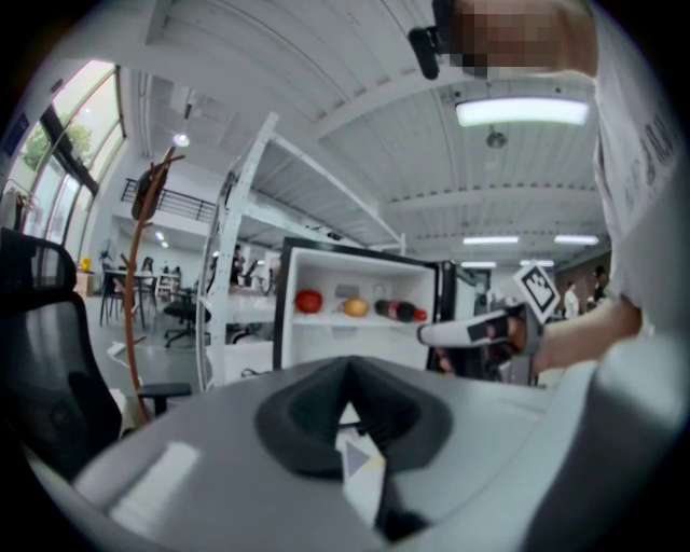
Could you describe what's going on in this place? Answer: This is a fisheye view of a bright, open workspace with a white ceiling, metal shelving and a black office chair on the left. A small fridge stands open in the middle with a few items inside, and a person on the right is holding a device near it. Desks and other people are visible in the background.
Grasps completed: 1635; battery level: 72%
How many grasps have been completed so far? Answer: 1635 grasps
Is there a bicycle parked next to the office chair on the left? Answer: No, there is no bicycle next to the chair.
Please report the distance between the lens and the fridge located at (283,313). Answer in inches. No need to be exact. Don't use digits. Answer: Twelve inches.
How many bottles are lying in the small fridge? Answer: One bottle.
